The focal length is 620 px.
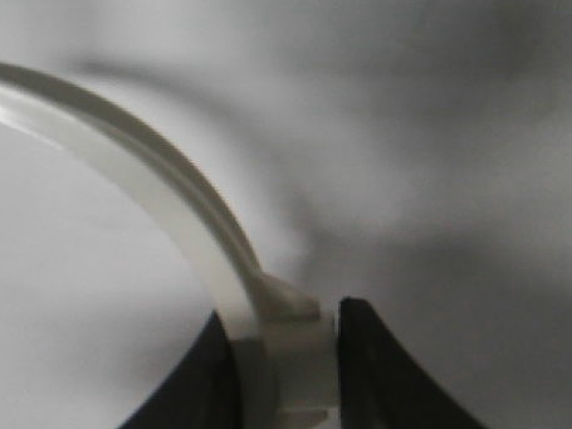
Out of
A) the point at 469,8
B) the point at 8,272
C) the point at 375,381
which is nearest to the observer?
the point at 375,381

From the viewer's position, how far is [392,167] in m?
0.141

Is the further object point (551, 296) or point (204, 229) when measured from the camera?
point (551, 296)

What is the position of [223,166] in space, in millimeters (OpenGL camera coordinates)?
(-15, 11, -144)

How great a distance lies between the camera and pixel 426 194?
0.466 feet

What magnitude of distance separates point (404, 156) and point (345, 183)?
1.5cm

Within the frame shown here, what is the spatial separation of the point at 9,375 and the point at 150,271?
0.046m

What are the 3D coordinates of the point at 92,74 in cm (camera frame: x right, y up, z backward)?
(-4.4, 3.2, -14.1)

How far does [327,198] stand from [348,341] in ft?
0.166

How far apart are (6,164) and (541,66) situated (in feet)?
0.408

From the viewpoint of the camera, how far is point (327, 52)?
0.137m

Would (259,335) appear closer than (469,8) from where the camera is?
Yes

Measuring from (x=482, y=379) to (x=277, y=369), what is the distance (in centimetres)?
7.0

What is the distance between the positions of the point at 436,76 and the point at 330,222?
4.1cm

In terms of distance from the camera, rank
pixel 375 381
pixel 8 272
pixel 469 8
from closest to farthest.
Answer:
pixel 375 381
pixel 469 8
pixel 8 272

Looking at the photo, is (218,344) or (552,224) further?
(552,224)

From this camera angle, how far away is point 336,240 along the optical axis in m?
0.146

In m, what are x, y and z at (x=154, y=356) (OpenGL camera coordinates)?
(-0.032, -0.035, -0.155)

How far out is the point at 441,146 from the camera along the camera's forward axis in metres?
0.139

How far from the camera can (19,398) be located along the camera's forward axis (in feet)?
0.525

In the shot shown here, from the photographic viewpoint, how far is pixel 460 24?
13.4 cm

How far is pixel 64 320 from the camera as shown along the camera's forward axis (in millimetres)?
155

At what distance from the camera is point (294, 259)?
0.483ft
